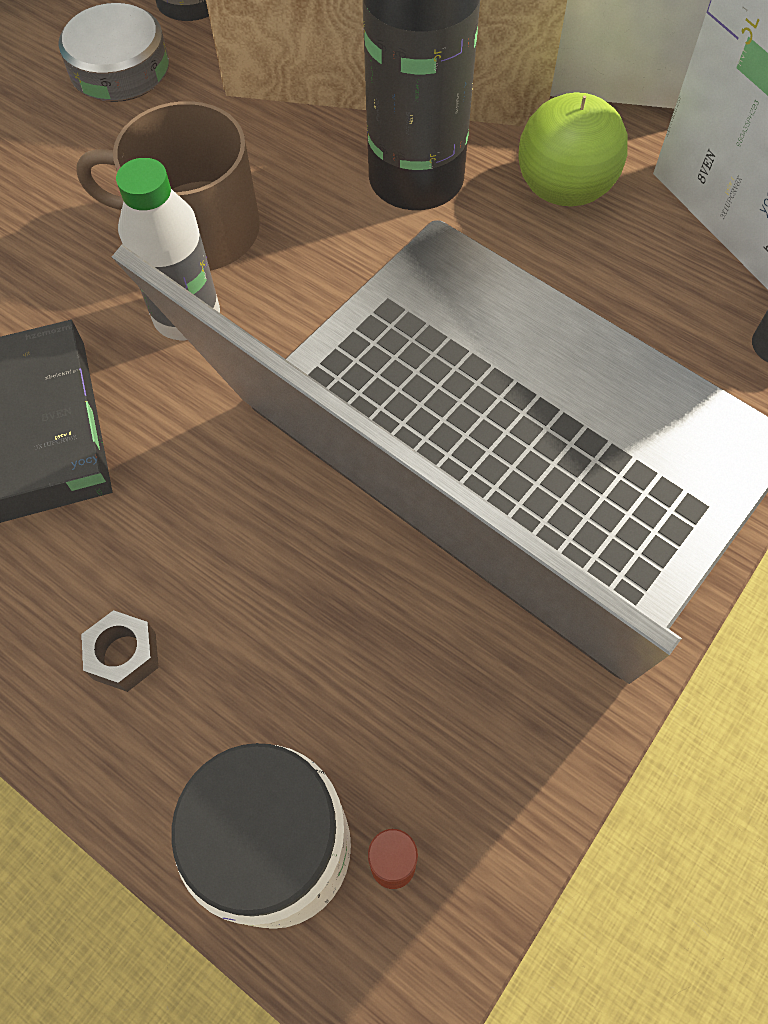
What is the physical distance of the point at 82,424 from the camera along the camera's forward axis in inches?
22.67

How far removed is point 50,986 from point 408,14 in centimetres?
108.7

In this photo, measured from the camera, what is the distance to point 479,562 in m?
0.49

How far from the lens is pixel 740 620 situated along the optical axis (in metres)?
1.25

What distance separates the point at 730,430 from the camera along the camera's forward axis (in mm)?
587

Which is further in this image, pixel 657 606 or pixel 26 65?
pixel 26 65

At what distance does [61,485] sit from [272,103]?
1.281 ft

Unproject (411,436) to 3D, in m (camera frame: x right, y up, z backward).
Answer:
(0.018, 0.050, -0.587)

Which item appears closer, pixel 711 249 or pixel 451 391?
pixel 451 391

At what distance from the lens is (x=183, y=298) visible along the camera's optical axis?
412 mm

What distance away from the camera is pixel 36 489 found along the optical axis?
0.56 m

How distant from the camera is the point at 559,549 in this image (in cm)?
55.1

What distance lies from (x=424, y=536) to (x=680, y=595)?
6.28 inches

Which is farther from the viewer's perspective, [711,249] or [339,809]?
[711,249]

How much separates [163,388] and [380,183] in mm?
233

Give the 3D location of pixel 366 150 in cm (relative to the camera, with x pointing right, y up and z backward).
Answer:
(-1.4, 29.2, -72.1)

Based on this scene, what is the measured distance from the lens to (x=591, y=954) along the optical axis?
1.07 m
